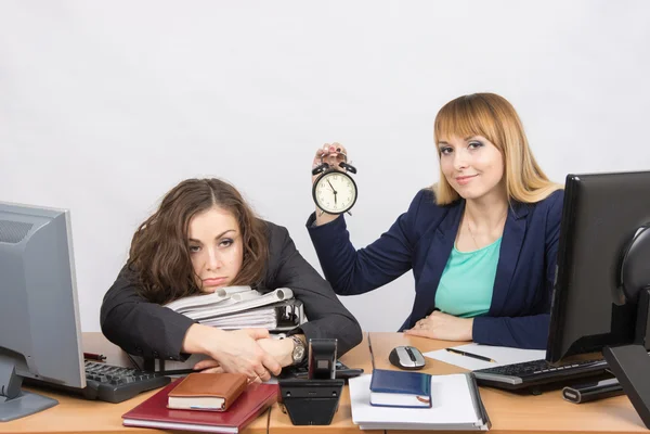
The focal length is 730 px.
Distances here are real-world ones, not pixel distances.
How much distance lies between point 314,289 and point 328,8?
2.17 meters

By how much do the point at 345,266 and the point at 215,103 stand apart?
1550 millimetres

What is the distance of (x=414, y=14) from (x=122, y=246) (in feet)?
6.84

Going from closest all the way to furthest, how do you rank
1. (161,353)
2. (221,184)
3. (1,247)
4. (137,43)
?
(1,247)
(161,353)
(221,184)
(137,43)

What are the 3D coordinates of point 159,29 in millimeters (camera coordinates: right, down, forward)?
(-906, -1025, 4031)

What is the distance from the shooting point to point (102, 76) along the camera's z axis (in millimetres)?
4031

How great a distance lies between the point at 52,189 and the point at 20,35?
2.79ft

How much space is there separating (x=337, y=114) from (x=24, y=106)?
173 centimetres

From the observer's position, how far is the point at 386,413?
1685 millimetres

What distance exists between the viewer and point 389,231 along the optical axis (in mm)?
3029

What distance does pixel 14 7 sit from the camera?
3986 millimetres

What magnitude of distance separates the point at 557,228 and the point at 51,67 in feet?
9.35

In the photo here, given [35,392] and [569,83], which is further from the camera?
[569,83]

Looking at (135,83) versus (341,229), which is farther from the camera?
(135,83)

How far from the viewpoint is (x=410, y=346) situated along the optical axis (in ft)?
7.53

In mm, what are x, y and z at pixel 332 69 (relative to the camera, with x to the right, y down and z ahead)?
(39, -816, 4086)

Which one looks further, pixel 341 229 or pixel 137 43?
pixel 137 43

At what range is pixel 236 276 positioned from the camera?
7.75 feet

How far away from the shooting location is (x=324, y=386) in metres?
1.76

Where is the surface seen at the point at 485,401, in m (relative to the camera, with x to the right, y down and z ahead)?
(0.41, 0.47, 1.85)

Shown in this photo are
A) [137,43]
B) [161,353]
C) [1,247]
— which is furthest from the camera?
[137,43]

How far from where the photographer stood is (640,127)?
4.18m

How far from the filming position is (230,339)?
2020 mm
